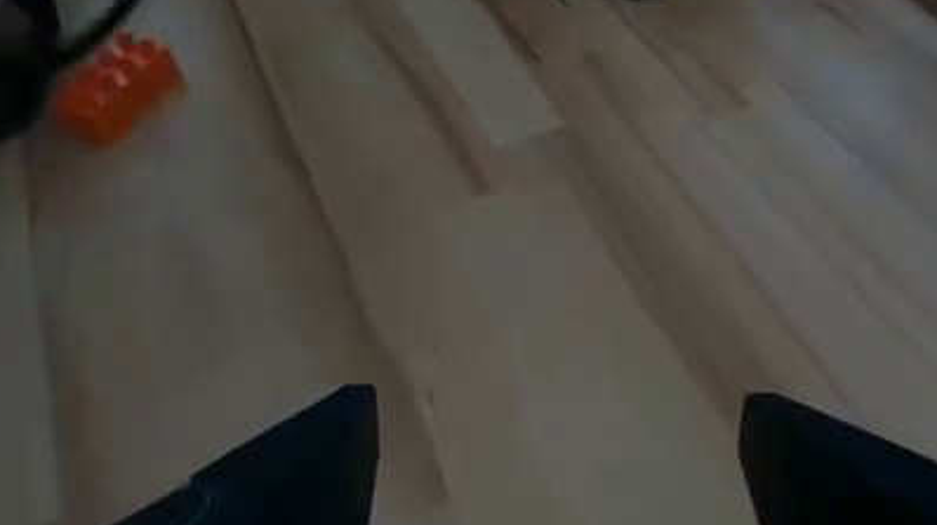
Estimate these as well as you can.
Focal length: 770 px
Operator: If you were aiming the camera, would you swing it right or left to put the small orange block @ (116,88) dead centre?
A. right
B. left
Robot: B
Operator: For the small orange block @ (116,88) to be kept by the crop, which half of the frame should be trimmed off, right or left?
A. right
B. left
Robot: A
